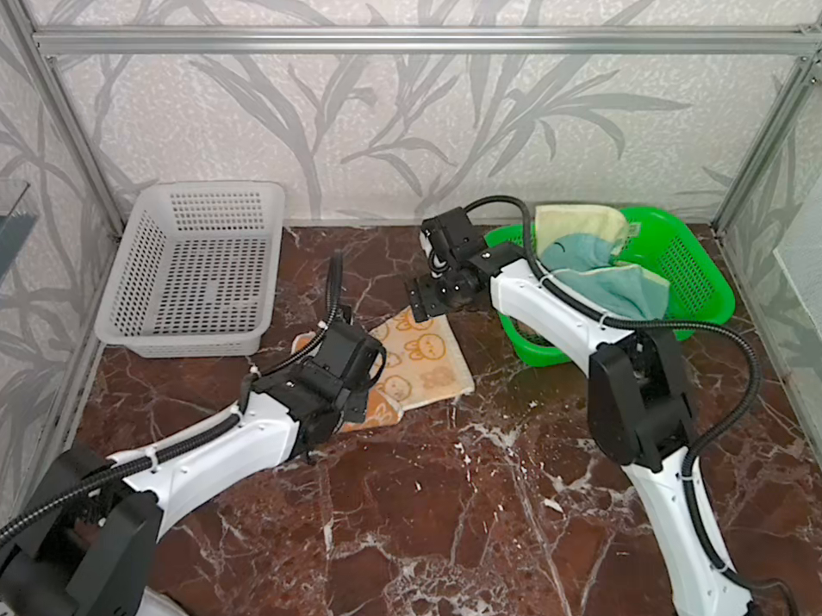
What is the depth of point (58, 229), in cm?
108.1
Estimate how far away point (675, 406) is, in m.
0.636
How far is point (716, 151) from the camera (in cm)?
116.6
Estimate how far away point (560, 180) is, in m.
1.222
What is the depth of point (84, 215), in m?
1.169
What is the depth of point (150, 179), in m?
1.196
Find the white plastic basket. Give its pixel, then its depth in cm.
(196, 275), 115.6 cm
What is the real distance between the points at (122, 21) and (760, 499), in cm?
116.7
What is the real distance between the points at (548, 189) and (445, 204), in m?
0.204
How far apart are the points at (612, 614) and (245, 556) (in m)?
0.481
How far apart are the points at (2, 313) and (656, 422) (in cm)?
89.1
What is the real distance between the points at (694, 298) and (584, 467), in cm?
36.6
